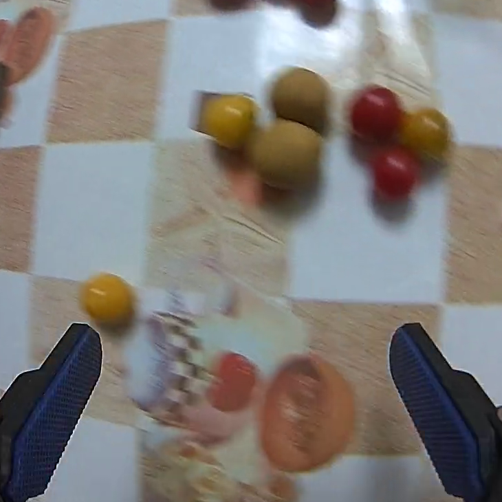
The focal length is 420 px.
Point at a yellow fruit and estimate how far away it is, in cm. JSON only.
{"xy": [225, 115], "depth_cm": 16.1}
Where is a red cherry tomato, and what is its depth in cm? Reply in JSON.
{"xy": [375, 113], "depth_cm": 14.9}
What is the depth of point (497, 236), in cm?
15.1
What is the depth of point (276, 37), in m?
0.18
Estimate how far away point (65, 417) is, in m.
0.09
